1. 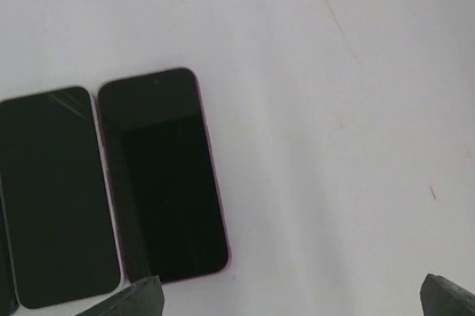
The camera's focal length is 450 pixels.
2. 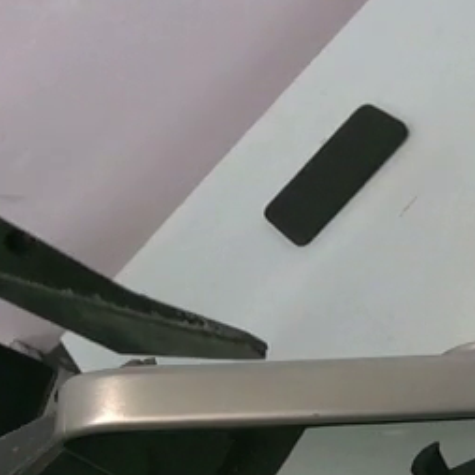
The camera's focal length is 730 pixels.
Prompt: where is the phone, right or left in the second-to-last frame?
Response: left

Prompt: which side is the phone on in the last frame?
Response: right

